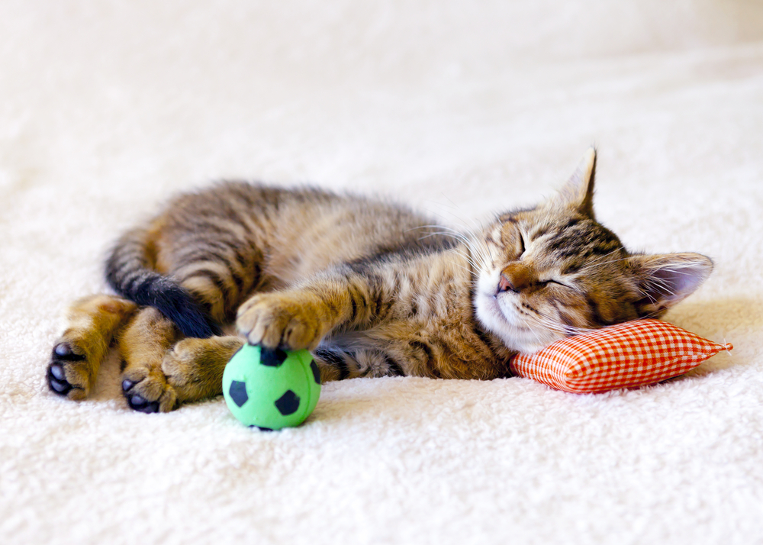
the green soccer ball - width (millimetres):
42
